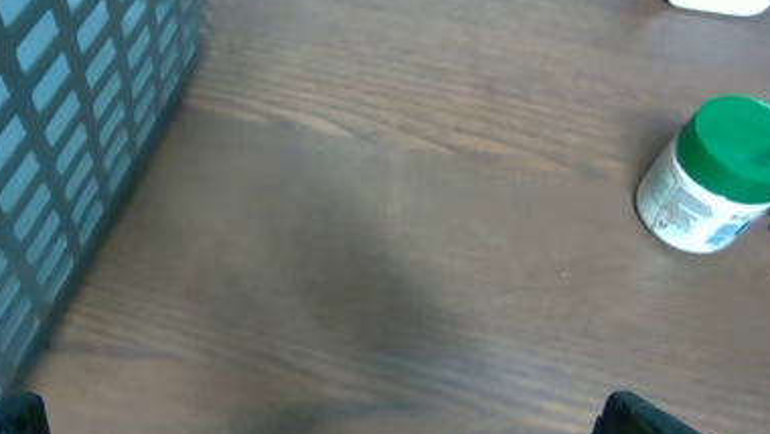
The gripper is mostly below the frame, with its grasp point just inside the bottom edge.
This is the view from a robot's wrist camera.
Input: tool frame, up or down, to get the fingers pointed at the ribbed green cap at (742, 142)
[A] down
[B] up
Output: [A]
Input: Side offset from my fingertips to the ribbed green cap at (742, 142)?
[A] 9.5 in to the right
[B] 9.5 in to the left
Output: [A]
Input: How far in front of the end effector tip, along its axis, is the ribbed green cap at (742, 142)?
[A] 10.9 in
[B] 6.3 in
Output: [A]
